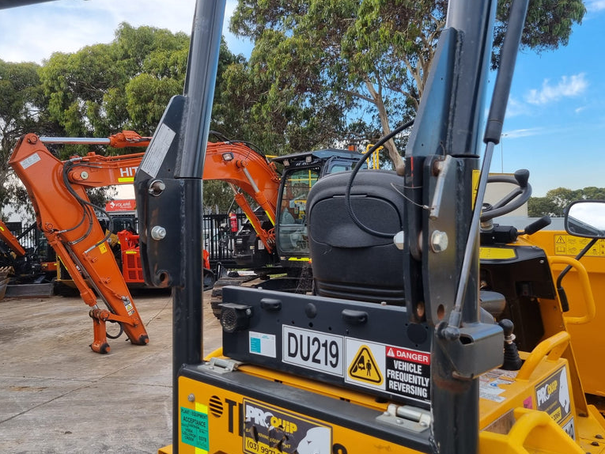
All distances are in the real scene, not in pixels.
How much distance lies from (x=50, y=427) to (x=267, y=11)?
14159 mm

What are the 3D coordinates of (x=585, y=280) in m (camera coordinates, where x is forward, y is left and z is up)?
(2.29, -1.21, -0.23)

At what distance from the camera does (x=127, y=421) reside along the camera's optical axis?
15.1ft

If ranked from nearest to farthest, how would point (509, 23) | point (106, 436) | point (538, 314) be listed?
1. point (509, 23)
2. point (538, 314)
3. point (106, 436)

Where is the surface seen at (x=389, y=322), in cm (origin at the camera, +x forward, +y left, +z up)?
(156, -26, -28)

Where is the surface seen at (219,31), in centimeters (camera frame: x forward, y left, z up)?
(205, 32, 75)

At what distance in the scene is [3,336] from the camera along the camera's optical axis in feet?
28.7

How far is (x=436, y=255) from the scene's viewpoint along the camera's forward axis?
1.10m

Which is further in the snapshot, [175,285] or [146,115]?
[146,115]

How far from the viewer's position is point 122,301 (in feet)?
24.8

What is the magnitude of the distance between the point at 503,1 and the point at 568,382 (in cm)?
1061

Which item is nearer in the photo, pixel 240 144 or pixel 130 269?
pixel 240 144

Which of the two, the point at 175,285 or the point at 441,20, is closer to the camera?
the point at 175,285

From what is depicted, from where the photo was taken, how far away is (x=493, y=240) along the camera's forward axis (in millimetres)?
2495

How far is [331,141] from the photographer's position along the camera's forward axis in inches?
655

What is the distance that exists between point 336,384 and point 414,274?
2.31 ft

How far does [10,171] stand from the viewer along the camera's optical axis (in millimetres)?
21971

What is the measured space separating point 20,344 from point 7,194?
16.9 metres

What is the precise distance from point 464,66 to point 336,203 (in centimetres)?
78

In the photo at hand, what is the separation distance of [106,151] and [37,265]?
189 inches

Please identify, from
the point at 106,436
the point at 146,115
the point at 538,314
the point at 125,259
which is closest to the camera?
the point at 538,314

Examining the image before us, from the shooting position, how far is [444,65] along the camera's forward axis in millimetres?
1198

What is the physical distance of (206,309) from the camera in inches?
448
